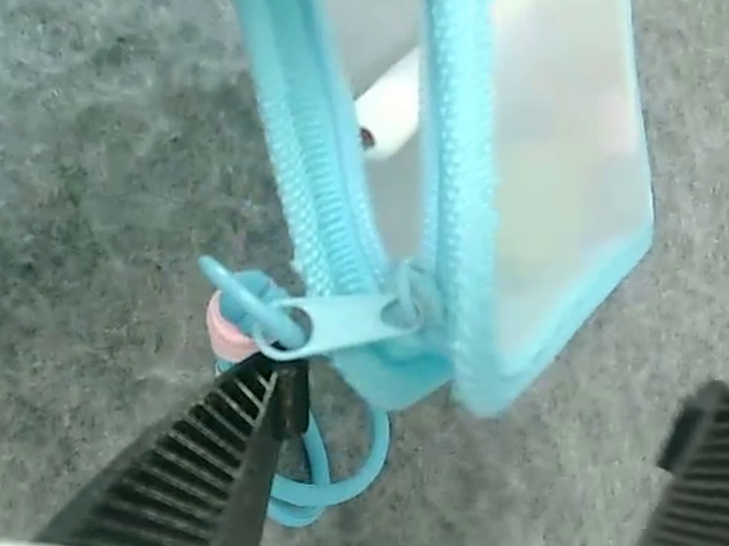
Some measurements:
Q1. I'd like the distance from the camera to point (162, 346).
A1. It's roughly 19.3cm from the lens.

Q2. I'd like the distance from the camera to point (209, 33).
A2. It's roughly 20.2cm from the lens.

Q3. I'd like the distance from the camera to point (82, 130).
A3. It's roughly 18.6cm from the lens.

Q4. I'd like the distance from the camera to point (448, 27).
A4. It's roughly 8.6cm from the lens.

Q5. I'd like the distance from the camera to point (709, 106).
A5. It's roughly 29.5cm from the lens.

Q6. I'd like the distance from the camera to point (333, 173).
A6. It's roughly 11.7cm from the lens.

